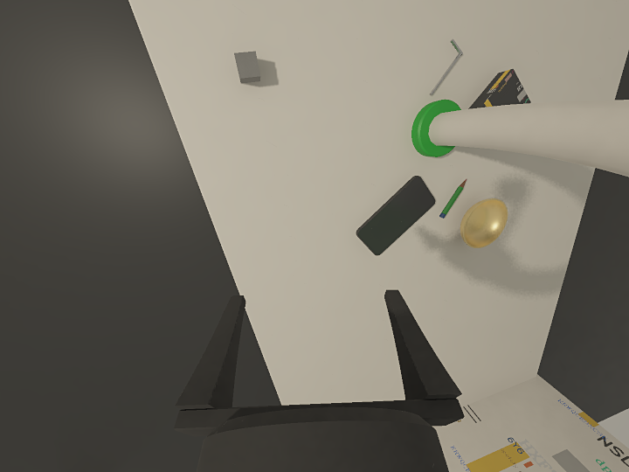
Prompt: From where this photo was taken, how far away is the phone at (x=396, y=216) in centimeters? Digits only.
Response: 45.2

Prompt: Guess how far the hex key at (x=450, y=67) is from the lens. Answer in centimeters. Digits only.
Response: 38.2

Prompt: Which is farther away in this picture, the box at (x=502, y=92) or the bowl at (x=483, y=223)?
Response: bowl

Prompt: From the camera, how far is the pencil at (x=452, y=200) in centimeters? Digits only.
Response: 46.8

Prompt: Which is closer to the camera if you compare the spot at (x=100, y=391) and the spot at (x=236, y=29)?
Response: spot at (x=236, y=29)

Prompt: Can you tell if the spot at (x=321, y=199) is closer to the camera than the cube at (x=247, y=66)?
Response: No

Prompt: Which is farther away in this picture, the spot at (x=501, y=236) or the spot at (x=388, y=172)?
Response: spot at (x=501, y=236)

